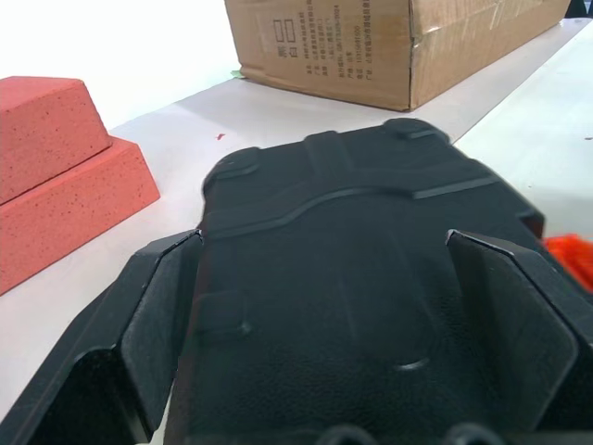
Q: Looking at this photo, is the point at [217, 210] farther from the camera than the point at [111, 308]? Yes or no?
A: Yes.
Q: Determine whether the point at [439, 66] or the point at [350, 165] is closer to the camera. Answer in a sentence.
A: I'd say the point at [350, 165].
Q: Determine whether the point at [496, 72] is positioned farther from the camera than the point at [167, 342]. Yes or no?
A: Yes.
